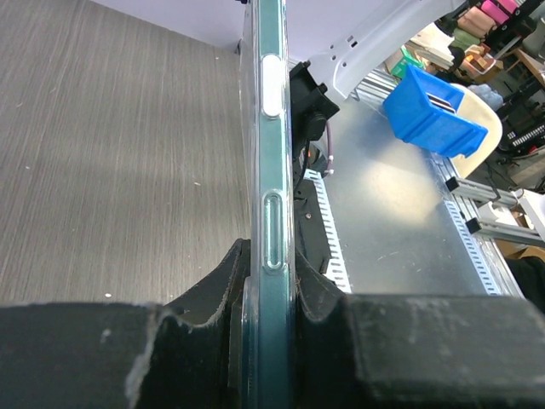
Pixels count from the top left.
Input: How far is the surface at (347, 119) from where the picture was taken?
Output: 74.1 centimetres
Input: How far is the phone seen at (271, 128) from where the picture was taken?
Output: 8.8 centimetres
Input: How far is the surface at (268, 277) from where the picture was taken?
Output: 7.9 centimetres
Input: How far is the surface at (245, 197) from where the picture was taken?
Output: 49.0 centimetres
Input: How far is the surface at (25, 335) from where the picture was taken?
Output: 3.2 centimetres
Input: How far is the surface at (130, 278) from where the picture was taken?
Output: 35.4 centimetres
